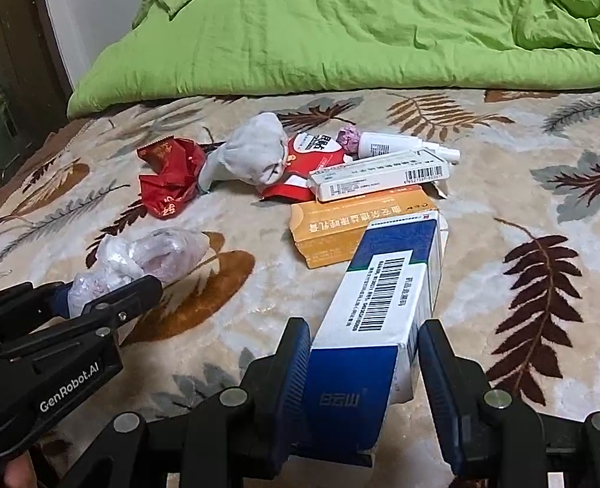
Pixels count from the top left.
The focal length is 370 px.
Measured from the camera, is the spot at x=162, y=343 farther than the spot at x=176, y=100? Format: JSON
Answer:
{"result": false}
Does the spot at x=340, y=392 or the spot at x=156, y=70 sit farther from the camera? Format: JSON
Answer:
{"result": "spot at x=156, y=70"}
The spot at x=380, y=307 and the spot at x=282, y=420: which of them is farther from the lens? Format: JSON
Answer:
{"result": "spot at x=380, y=307"}
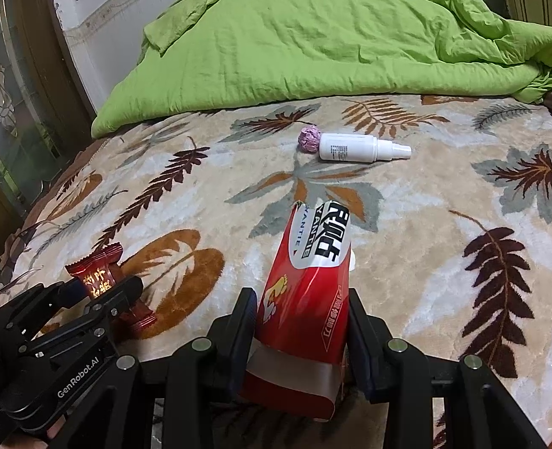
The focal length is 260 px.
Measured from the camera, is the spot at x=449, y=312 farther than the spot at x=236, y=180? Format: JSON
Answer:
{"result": false}
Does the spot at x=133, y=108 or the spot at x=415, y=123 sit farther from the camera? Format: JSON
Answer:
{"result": "spot at x=133, y=108"}
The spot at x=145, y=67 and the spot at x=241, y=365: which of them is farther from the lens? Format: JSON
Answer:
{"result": "spot at x=145, y=67"}
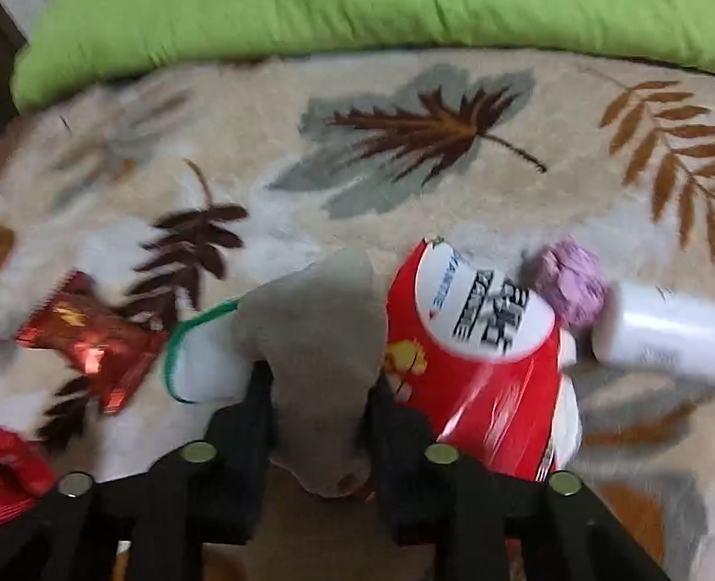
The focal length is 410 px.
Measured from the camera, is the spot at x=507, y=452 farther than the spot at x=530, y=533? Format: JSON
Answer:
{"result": true}
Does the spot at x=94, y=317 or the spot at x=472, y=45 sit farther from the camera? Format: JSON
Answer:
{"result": "spot at x=472, y=45"}
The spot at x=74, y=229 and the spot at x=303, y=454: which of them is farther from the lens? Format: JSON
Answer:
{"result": "spot at x=74, y=229"}
